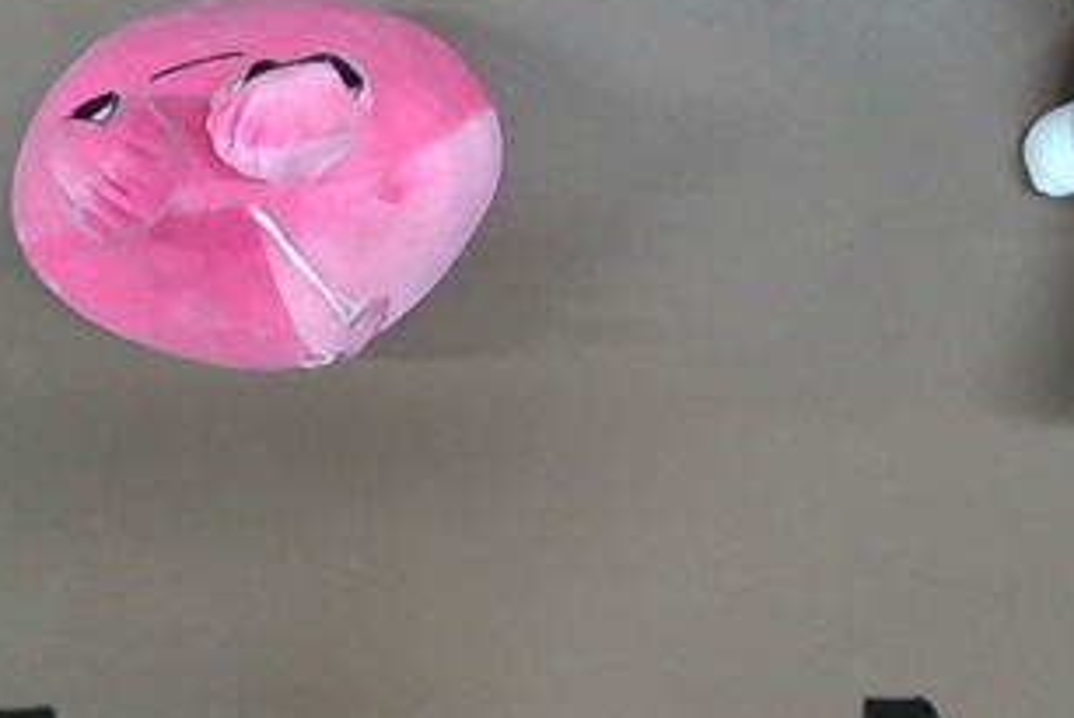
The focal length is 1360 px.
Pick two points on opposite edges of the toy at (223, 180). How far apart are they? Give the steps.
True span ≈ 17.6 cm
Opposite edges: (15, 180), (495, 180)
Span in the image = 495 - 15 = 480 px
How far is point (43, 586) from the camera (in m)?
0.65
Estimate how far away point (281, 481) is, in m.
0.64
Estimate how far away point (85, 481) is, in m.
0.64
